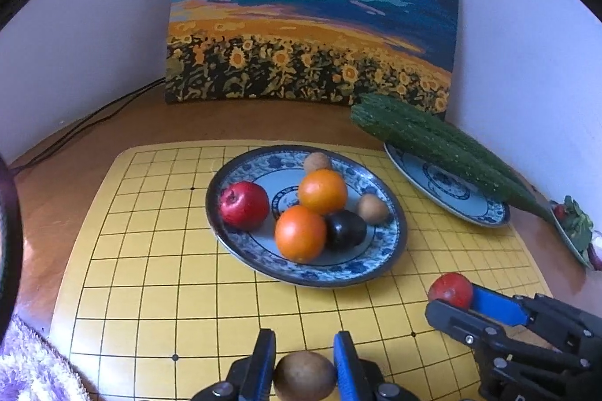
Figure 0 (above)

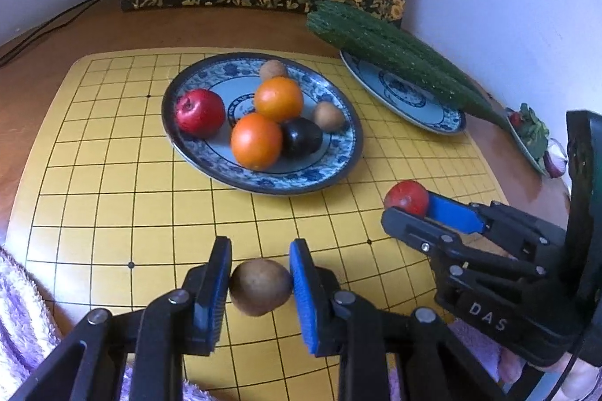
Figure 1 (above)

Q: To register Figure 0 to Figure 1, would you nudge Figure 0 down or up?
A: up
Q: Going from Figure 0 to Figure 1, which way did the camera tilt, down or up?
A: down
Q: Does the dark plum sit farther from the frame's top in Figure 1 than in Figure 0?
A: no
